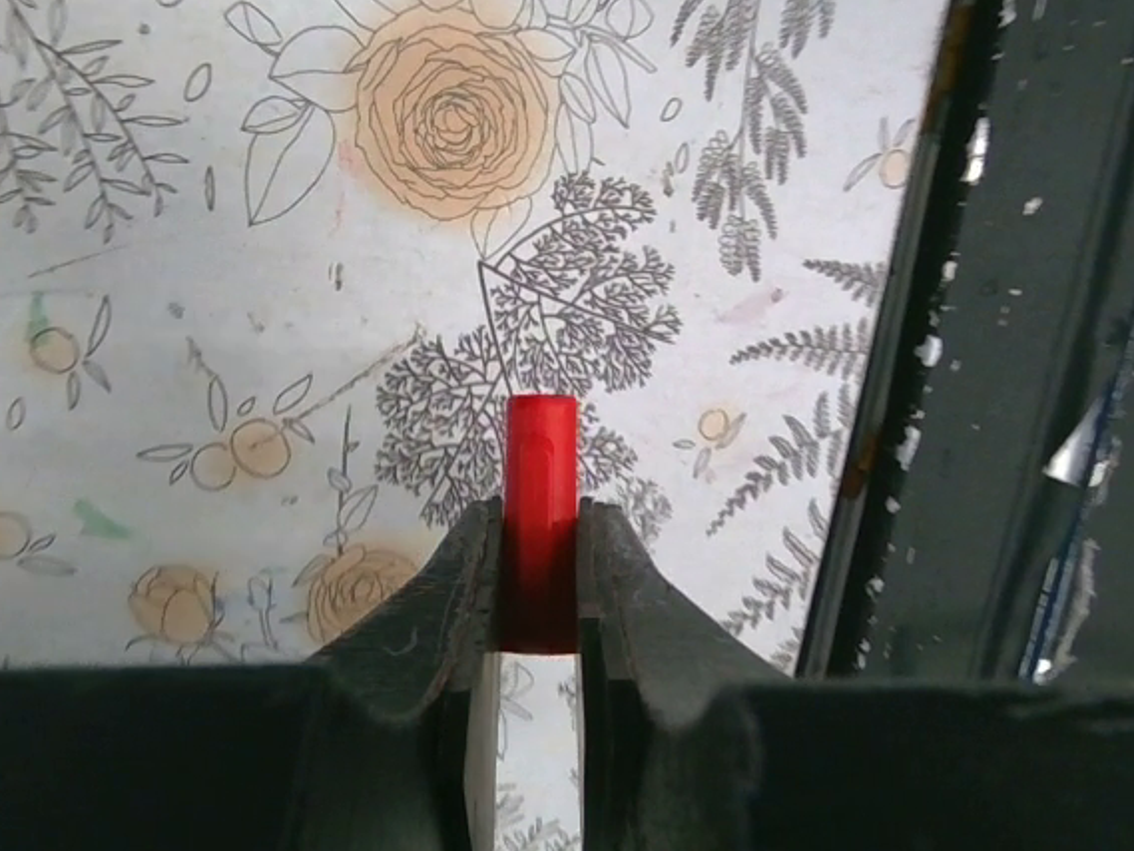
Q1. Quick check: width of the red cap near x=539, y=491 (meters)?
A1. 0.010 m

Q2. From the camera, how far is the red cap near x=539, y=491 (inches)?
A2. 4.9 in

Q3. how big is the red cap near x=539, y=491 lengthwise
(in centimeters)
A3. 3.7 cm

